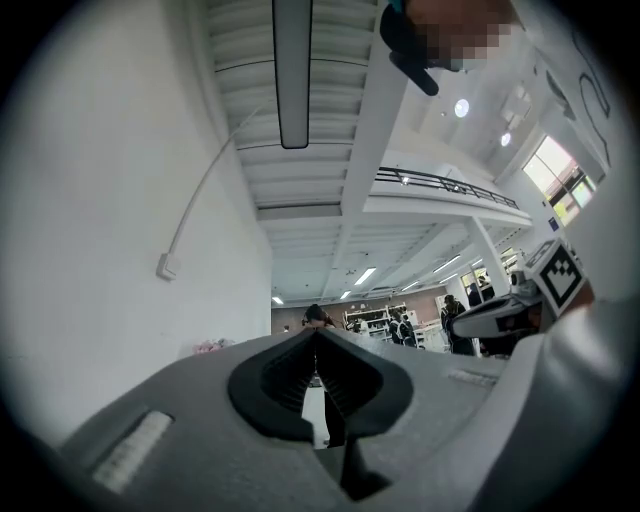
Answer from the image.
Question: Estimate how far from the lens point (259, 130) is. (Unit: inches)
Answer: 40.4 in

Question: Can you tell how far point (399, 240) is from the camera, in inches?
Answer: 116.3 in

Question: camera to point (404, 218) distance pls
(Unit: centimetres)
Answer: 195.0 cm

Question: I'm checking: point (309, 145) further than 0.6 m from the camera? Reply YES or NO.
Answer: YES

